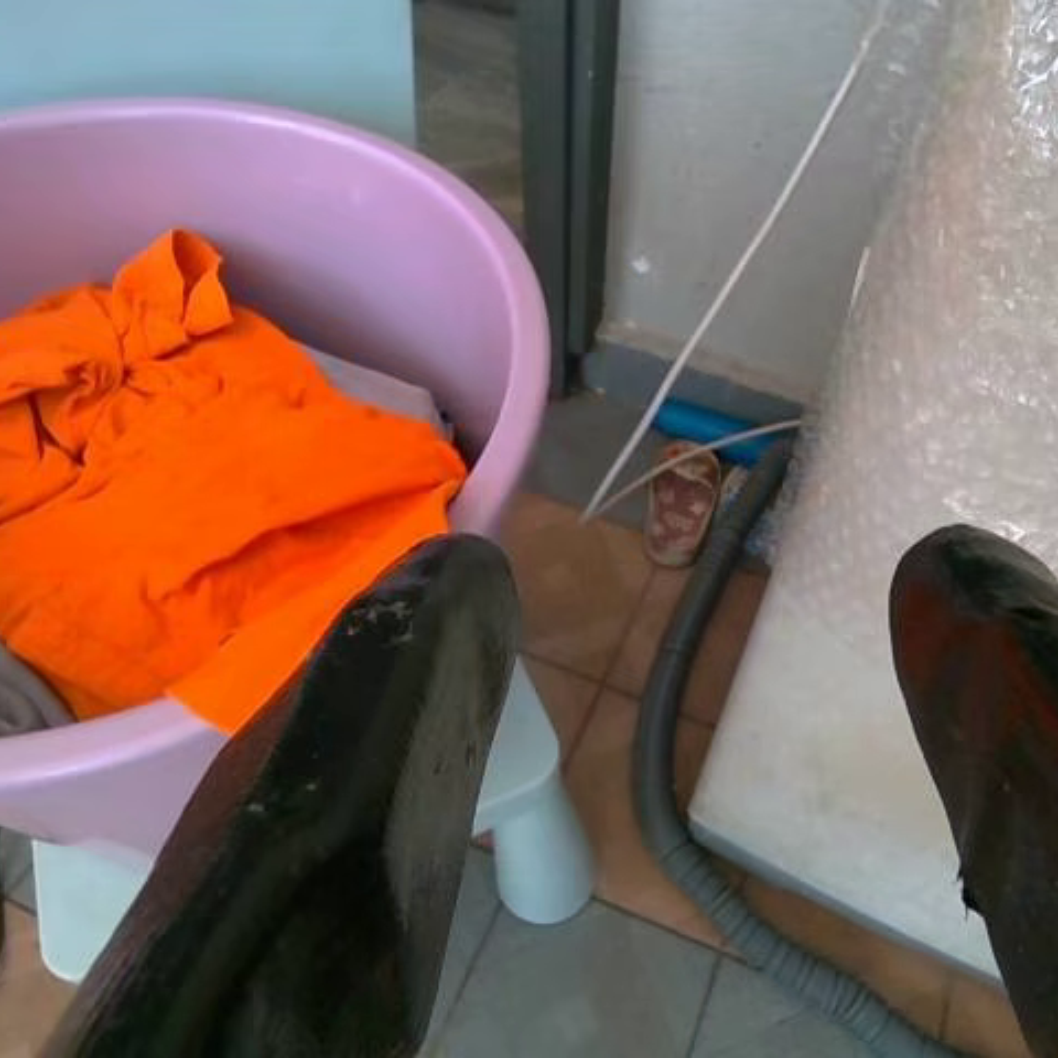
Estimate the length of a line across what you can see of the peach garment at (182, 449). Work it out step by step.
Actual span ≈ 17.7 cm
Endpoints: (16, 651), (279, 334)
Span in pixels = √((279 - 16)² + (651 - 334)²) = 412 px
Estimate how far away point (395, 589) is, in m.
0.079
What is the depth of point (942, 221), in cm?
25.9
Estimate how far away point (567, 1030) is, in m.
0.743
